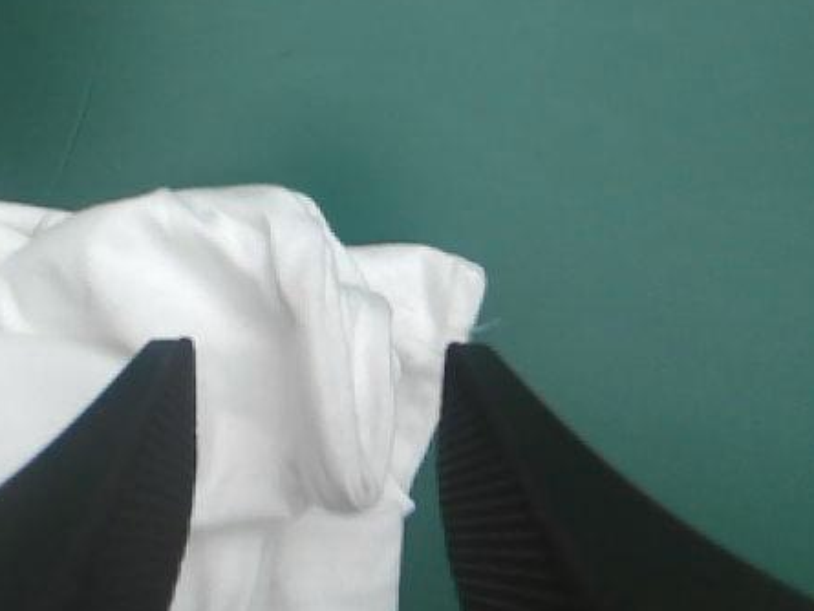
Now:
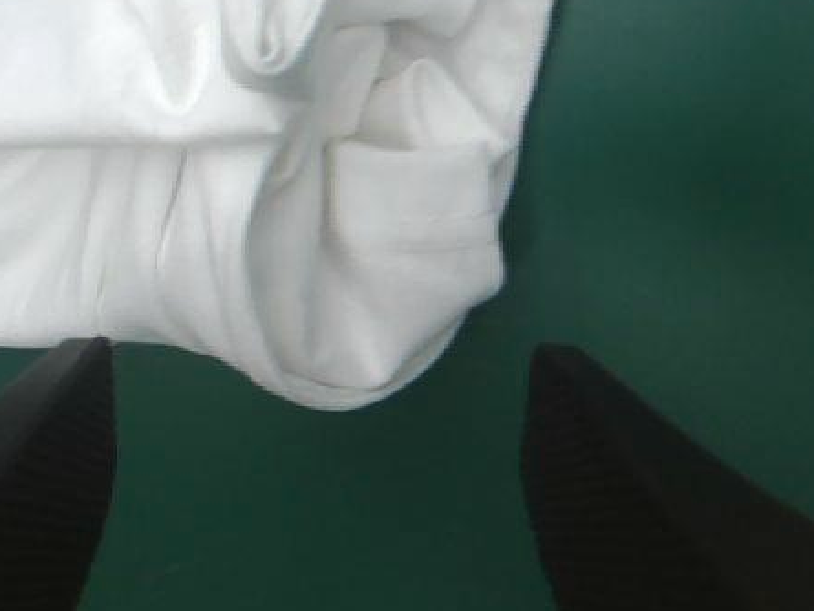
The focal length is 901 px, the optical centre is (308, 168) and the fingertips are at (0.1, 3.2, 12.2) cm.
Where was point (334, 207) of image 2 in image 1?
[283, 567]
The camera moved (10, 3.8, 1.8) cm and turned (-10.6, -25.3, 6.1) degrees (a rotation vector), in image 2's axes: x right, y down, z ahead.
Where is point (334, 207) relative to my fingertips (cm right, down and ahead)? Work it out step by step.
Same point in image 1: (283, 567)
Lens distortion: small
Without the rotation = (283, 567) rotated by (10.6, 25.3, -6.1) degrees = (729, 386)
Disparity in x = 729 − 334 = 395 px
Pixels from centre = 729 − 308 = 421 px
Depth = (focal length × move right − pixels from centre × move ahead) ÷ disparity = (901 × 10 − 421 × 1.8) ÷ 395 = (9010 − 757.8) ÷ 395 = 8252.2 ÷ 395 = 20.9 cm
Right of the camera = (x − centre x) × depth ÷ focal length = (334 − 308) × 20.9 ÷ 901 = 0.6 cm
Down from the camera = (y − centre y) × depth ÷ focal length = (207 − 168) × 20.9 ÷ 901 = 0.9 cm
From the fingertips = (right, down, depth) − fingertips = (0.6, 0.9, 20.9) − (0.1, 3.2, 12.2) = (0.5, -2.3, 8.7) cm
Between the fingers? no
